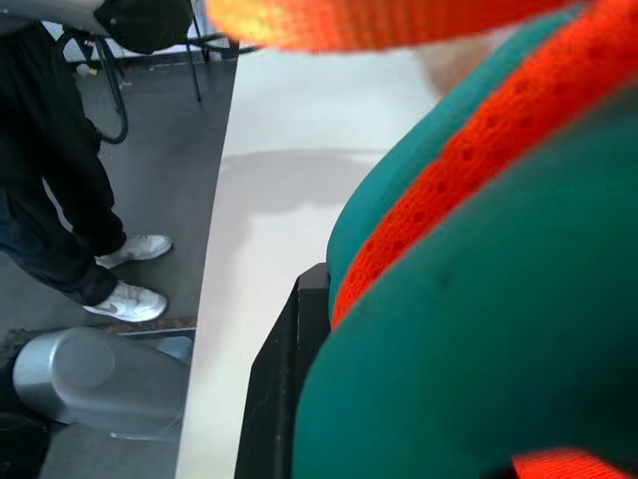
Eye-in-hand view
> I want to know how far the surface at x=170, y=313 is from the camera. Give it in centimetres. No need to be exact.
105 centimetres
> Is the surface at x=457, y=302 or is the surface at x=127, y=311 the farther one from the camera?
the surface at x=127, y=311
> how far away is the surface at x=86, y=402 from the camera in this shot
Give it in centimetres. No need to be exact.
34 centimetres
